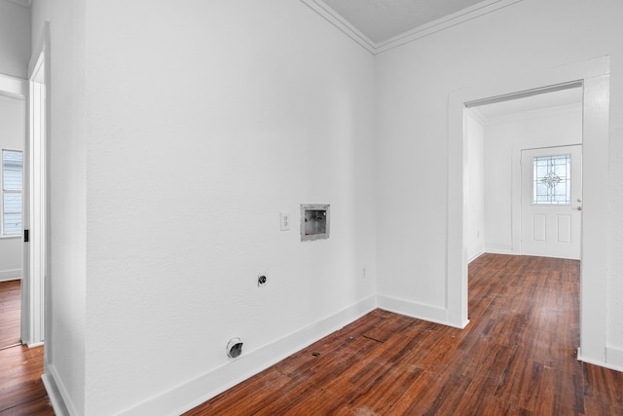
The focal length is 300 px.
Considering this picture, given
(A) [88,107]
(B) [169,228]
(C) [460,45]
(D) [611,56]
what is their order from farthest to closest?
(C) [460,45]
(D) [611,56]
(B) [169,228]
(A) [88,107]

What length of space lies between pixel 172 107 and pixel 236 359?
1529 mm

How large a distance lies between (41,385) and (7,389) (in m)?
0.18

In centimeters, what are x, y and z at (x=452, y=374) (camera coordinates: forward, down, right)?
(197, 109, 93)

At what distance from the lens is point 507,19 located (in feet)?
7.95

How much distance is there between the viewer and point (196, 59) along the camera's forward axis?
1.69m

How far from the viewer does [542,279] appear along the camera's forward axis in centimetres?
421

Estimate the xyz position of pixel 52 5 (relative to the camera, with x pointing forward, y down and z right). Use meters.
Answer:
(1.83, -1.23, -1.58)

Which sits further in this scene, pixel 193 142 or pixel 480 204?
pixel 480 204

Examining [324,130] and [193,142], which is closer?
[193,142]

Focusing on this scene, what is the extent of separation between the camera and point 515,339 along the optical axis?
2.45m

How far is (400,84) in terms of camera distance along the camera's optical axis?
305 centimetres

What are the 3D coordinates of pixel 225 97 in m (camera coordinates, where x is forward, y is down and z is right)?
(1.83, -0.67, -0.53)

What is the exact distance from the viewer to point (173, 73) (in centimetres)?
160

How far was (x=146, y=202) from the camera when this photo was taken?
150cm

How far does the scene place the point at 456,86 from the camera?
2.71 metres

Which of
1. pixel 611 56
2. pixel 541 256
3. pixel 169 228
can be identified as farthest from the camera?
pixel 541 256

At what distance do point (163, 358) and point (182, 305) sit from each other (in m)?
0.27

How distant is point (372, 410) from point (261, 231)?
1.23m

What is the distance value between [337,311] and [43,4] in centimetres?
318

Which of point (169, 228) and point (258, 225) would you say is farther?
point (258, 225)

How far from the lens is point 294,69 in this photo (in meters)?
2.31

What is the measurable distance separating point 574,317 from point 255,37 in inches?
146
